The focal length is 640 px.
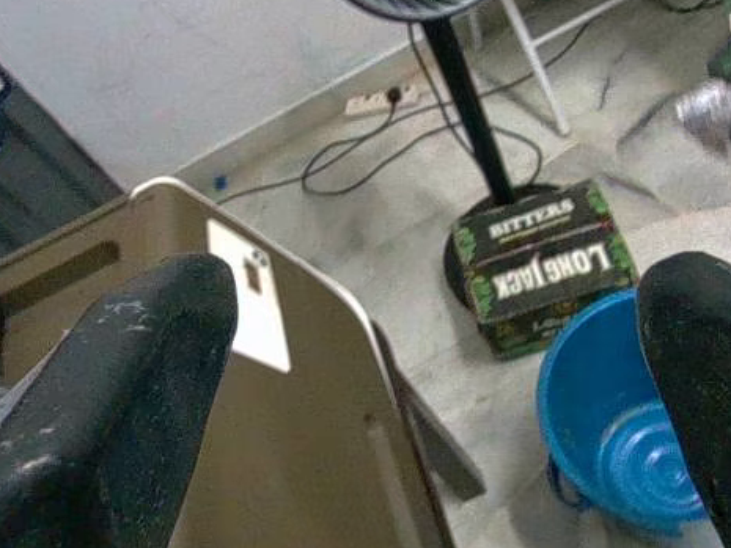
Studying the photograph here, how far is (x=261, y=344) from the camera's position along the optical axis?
1.139 ft

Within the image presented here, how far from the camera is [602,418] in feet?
2.756

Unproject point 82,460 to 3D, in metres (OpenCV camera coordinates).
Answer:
(-0.025, 0.017, 0.059)

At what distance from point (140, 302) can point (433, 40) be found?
78.9cm

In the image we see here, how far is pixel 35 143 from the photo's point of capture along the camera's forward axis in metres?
1.250

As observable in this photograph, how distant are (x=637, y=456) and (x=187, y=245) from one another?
2.323ft

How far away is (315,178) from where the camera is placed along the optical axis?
1415 mm

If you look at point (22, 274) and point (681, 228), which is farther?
point (681, 228)

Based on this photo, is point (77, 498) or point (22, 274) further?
point (22, 274)

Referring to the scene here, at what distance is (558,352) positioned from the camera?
726 millimetres

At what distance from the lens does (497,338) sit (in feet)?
3.045

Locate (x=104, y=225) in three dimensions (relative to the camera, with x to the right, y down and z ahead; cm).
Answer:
(-15.0, -2.8, 37.4)

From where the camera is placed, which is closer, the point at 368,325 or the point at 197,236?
the point at 197,236

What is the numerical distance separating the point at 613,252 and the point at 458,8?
1.369 ft

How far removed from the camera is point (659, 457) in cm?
82.0

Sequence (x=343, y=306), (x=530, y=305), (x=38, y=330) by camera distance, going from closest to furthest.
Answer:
(x=38, y=330), (x=343, y=306), (x=530, y=305)

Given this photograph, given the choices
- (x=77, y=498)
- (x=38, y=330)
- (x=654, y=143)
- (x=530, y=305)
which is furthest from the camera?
(x=654, y=143)

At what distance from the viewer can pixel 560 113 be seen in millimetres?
1191

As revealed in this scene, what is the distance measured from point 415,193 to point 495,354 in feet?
1.382

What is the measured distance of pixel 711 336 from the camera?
0.079 meters

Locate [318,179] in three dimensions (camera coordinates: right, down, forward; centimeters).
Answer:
(-10.3, -20.7, 140.7)

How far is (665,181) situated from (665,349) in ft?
3.629
